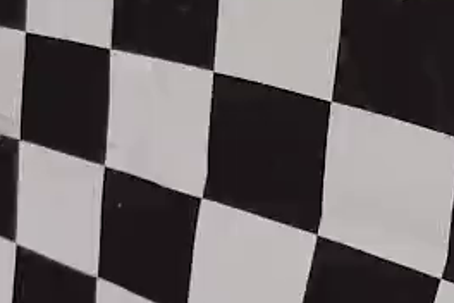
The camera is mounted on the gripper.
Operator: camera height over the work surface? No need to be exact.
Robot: The camera is at 114 millimeters.
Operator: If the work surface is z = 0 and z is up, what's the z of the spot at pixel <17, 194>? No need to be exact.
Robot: It's 0 millimeters up.
